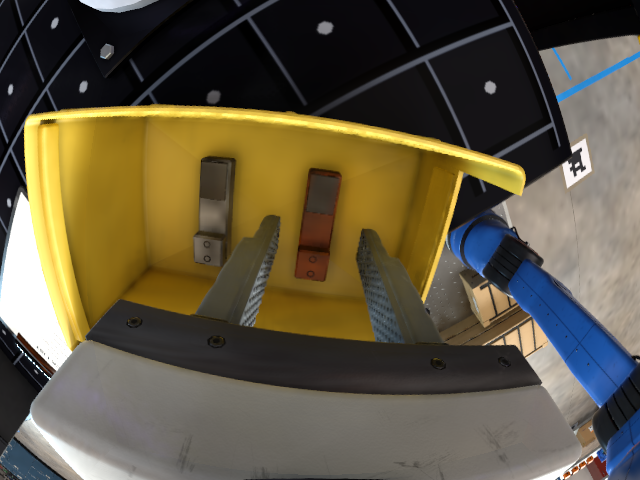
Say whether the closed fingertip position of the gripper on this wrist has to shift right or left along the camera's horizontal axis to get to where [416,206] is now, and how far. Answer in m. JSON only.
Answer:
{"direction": "right", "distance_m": 0.074}

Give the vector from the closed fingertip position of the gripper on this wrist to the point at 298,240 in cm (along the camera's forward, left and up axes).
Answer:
(3.3, 1.7, -0.2)

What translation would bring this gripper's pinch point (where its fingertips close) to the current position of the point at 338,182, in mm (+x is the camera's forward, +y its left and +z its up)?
(-2, -13, 39)

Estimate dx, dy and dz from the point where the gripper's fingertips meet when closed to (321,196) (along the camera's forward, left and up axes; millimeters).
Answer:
(1, -2, 29)

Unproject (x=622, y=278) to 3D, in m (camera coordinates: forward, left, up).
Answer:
(1.451, -2.341, -0.298)

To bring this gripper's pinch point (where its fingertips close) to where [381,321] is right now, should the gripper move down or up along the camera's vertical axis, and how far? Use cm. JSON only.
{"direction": "down", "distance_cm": 3.8}

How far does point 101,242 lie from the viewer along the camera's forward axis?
0.174 meters

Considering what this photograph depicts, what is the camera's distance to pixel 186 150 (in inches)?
8.37

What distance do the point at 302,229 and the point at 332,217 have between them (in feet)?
0.079

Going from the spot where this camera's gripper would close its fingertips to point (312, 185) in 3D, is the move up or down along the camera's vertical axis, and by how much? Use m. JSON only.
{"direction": "up", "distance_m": 0.037}

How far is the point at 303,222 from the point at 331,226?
21mm

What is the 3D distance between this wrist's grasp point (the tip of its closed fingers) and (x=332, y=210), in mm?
22

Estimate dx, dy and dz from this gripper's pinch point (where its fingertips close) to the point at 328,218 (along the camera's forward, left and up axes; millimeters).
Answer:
(10, -7, 14)

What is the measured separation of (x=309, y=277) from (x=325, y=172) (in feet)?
0.256

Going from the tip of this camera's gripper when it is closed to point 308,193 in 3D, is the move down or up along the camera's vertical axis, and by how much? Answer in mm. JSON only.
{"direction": "up", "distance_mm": 31}

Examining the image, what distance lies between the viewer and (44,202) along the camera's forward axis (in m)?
0.111

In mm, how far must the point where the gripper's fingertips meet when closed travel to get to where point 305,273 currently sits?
31

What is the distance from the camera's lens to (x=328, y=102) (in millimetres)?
205

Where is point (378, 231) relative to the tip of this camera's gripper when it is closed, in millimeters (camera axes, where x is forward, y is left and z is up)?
(31, -48, 5)

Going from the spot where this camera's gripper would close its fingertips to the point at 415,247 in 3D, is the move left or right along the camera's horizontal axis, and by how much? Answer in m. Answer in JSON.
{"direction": "right", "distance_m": 0.069}
